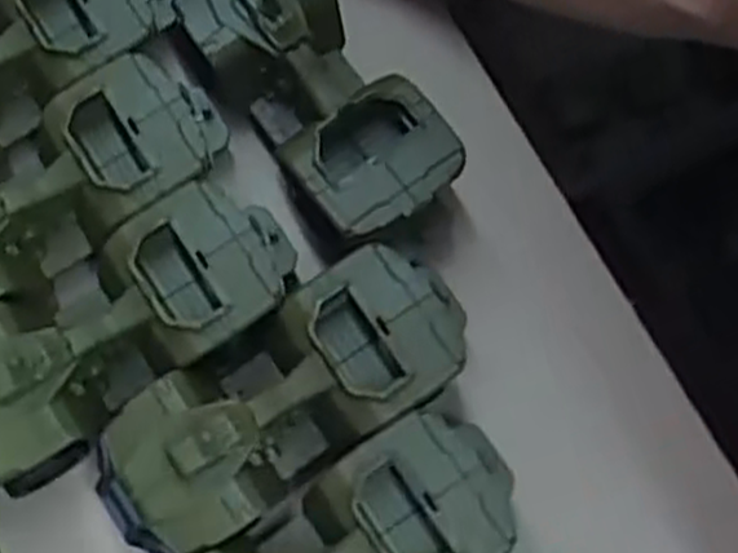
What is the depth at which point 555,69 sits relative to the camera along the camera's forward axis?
118.4cm

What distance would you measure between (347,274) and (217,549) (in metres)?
0.142

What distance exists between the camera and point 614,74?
4.031ft

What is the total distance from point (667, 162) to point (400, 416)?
24.29 inches

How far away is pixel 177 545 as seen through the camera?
0.476 m

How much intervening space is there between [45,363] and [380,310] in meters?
0.159

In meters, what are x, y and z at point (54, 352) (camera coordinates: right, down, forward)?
(-0.147, 0.035, 0.479)

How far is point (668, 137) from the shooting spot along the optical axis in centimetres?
104.4

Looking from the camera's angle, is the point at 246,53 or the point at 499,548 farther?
the point at 246,53

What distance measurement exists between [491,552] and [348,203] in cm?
17.6

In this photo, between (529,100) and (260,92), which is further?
(529,100)

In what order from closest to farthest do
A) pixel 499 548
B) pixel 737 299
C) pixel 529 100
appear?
pixel 499 548 → pixel 737 299 → pixel 529 100

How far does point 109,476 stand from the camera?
0.485 metres

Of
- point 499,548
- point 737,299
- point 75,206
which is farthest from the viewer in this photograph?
point 737,299

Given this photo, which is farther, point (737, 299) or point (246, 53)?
point (737, 299)

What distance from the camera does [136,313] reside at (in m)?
0.495

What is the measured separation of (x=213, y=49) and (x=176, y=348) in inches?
6.18

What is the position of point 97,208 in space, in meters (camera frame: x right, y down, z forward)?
(-0.134, -0.033, 0.505)

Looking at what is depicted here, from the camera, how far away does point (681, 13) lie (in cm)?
45.1

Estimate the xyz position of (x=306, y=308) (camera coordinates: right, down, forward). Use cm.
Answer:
(-3.0, 1.5, 50.2)

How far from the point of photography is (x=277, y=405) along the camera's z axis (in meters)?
0.490

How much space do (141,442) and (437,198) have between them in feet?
0.615

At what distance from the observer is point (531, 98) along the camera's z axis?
46.46 inches
